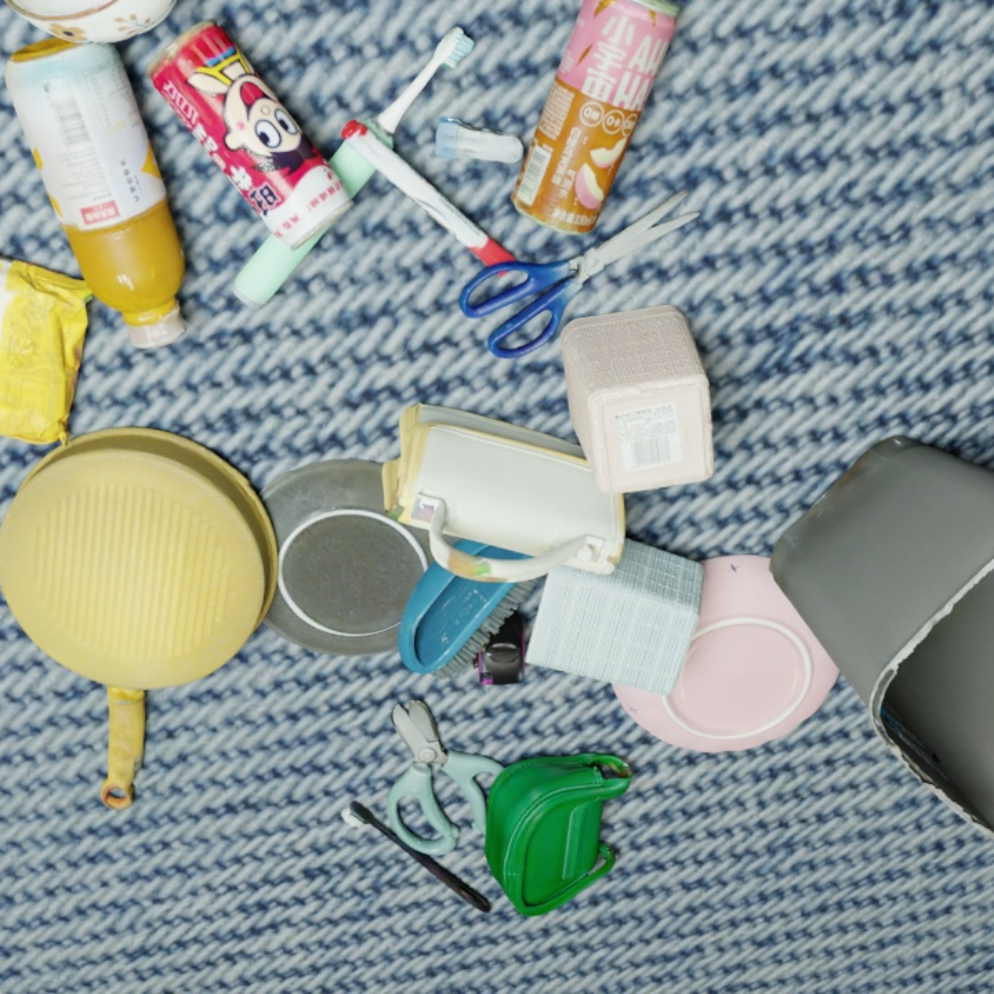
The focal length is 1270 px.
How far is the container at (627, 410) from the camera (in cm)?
85.4
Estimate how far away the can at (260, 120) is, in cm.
76.3
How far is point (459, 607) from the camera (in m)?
0.908
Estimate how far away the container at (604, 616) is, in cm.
93.4
